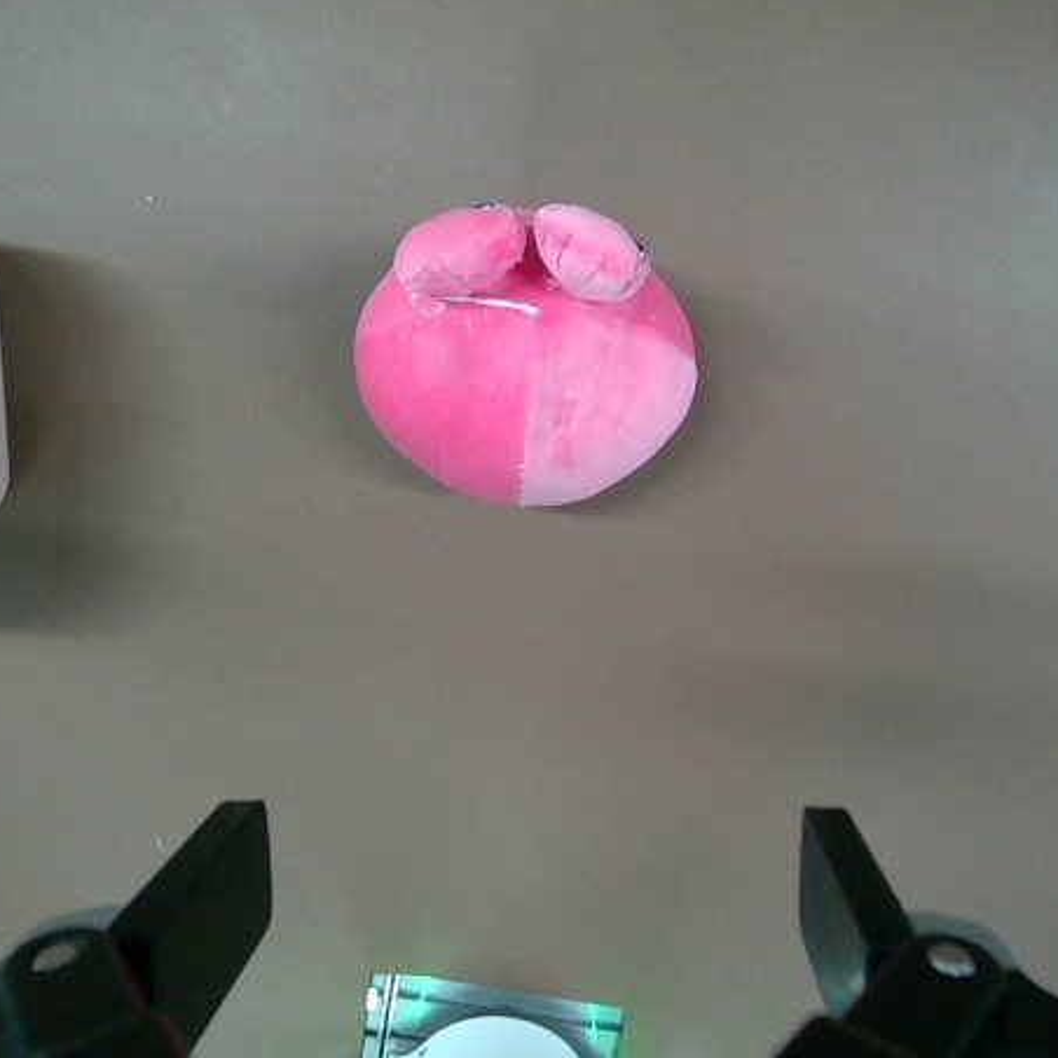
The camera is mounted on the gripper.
Planning a pinch grasp: is the toy located at (523, 345) narrower than the 40 centimeters finger gap?
=> yes
